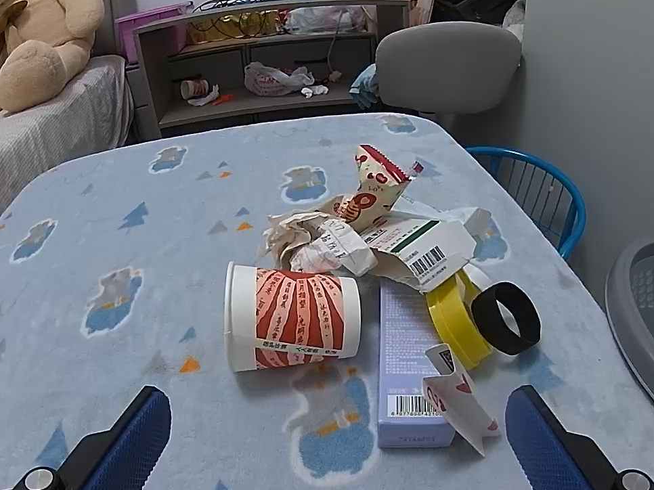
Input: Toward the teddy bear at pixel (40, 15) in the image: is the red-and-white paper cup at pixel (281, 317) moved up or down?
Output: up
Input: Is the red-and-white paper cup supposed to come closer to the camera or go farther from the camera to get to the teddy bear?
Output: farther
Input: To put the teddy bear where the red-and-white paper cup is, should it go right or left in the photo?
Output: right
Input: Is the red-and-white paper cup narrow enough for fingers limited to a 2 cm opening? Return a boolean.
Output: false
